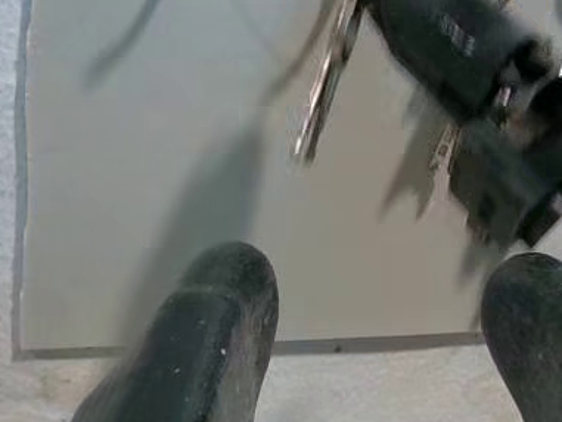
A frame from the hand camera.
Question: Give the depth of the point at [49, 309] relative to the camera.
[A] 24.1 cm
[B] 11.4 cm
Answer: A

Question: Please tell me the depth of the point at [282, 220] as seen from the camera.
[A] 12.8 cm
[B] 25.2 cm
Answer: B

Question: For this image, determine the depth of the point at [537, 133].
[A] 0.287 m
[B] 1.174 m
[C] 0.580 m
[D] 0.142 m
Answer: D

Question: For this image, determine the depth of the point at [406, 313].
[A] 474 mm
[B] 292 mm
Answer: B

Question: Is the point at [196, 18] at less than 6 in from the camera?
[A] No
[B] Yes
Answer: A

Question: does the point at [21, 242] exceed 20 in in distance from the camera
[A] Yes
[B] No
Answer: B

